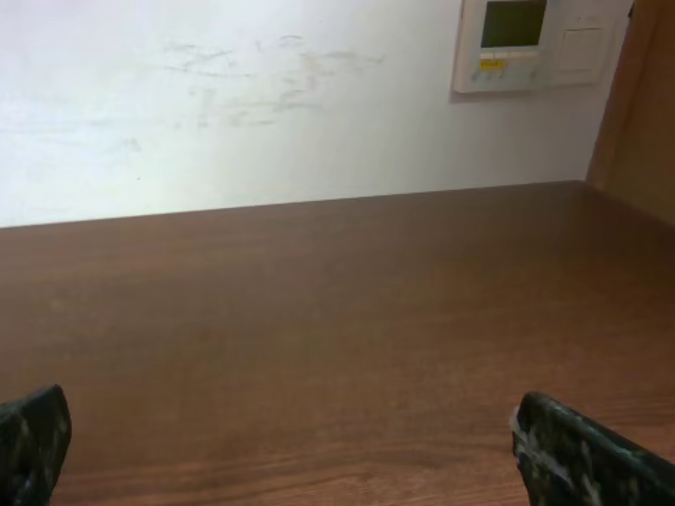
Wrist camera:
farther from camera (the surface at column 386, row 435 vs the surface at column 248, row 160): The surface at column 248, row 160
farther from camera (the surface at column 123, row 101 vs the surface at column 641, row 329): The surface at column 123, row 101
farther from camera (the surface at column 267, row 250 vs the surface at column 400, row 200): The surface at column 400, row 200
